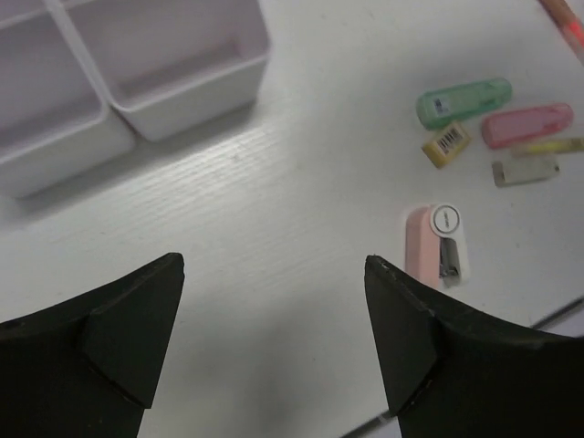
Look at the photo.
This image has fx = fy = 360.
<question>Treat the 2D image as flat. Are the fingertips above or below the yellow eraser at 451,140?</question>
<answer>below</answer>
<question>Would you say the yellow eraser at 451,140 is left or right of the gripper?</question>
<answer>right</answer>
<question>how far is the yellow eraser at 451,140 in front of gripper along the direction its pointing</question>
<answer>about 5.8 inches</answer>
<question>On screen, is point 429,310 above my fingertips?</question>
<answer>no</answer>
